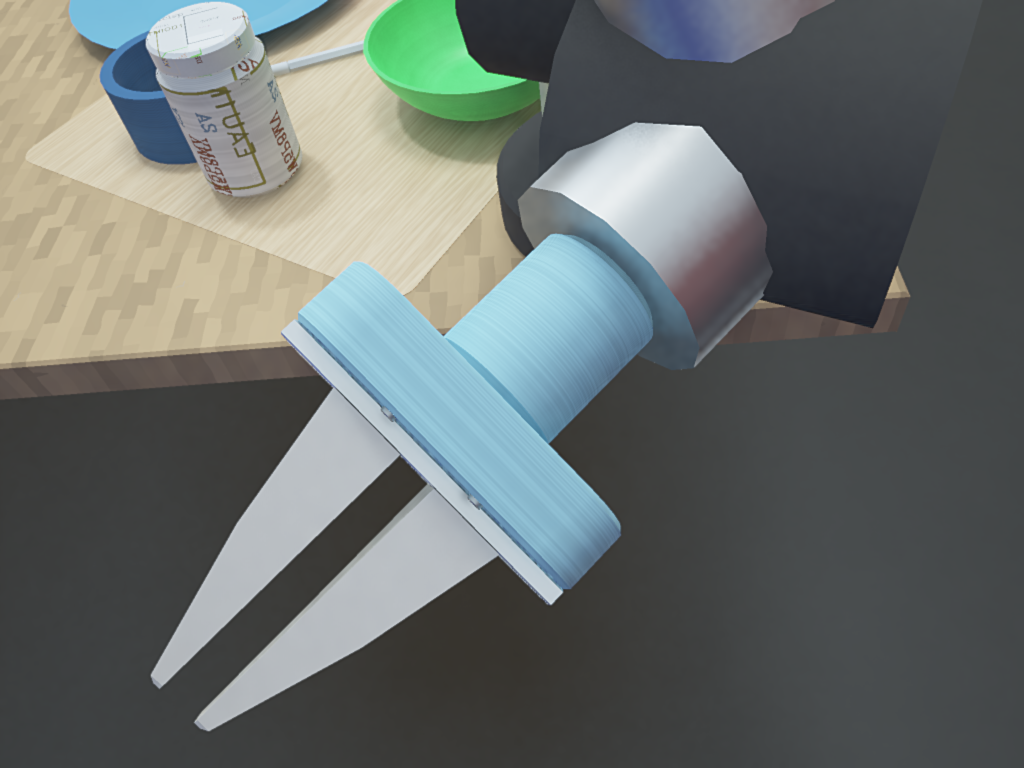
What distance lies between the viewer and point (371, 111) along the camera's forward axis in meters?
0.553

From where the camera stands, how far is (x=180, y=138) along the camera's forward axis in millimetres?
523

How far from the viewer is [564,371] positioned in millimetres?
235

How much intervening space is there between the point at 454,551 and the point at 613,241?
97mm

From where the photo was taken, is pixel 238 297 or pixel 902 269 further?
pixel 902 269

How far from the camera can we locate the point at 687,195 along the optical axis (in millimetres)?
228

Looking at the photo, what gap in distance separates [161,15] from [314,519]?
23.14 inches

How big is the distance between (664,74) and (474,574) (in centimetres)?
91.3

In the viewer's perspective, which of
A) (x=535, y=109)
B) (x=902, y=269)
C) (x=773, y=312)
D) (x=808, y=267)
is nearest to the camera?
(x=808, y=267)

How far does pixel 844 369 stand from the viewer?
1.215 m

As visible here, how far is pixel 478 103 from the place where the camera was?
0.486 meters

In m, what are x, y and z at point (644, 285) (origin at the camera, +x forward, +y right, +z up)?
(0.238, 0.038, 0.028)

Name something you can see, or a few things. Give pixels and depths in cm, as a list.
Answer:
- jar (225, 98): 45.2 cm

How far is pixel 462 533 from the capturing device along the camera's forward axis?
9.15 inches

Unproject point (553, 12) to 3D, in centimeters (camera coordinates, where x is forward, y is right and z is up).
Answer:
(33.8, 1.7, 15.1)

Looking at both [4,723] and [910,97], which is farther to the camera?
[4,723]

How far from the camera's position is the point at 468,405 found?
224 millimetres

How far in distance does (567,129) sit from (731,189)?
0.052 meters
